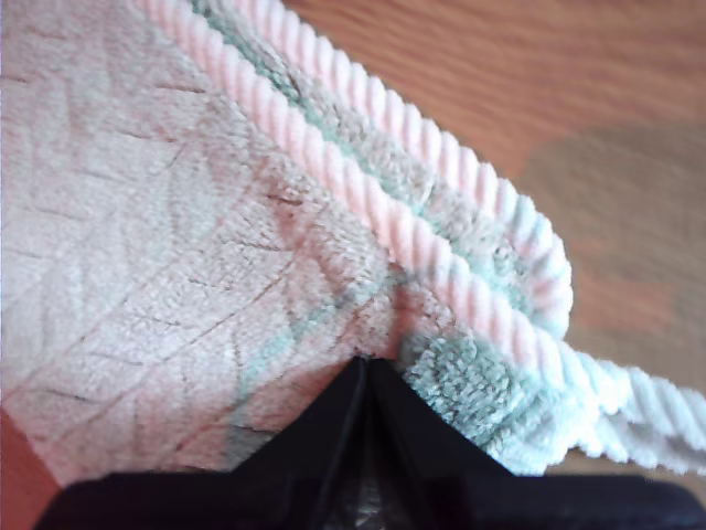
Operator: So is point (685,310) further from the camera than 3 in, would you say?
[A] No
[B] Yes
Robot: B
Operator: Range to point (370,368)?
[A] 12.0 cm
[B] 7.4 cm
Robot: A
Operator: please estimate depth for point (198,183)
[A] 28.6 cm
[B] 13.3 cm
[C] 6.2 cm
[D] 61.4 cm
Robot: B
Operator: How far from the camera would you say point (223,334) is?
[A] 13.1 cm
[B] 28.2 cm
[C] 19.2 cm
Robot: A
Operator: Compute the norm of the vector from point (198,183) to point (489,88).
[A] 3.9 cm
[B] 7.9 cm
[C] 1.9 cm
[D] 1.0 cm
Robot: B
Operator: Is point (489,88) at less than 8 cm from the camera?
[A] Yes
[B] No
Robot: B
